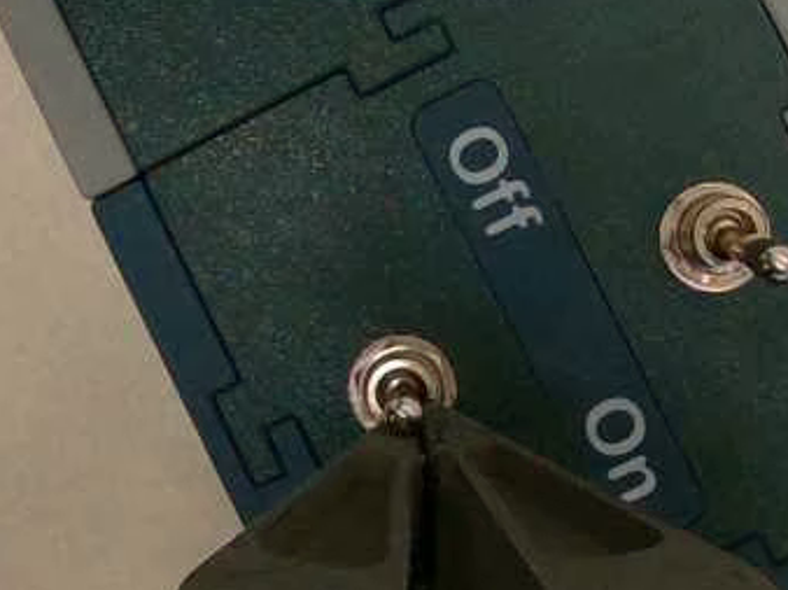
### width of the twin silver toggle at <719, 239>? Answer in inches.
0.6 in

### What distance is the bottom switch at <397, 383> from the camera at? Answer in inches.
6.2 in

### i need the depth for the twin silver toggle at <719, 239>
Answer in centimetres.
14.8 cm

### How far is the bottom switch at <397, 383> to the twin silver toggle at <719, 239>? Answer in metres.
0.053 m

